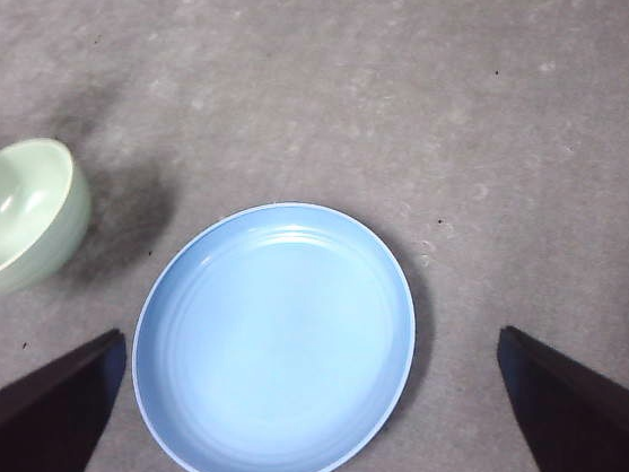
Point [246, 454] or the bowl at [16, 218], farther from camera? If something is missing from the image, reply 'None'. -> the bowl at [16, 218]
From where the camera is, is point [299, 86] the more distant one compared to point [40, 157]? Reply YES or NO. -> YES
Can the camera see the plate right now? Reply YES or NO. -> YES
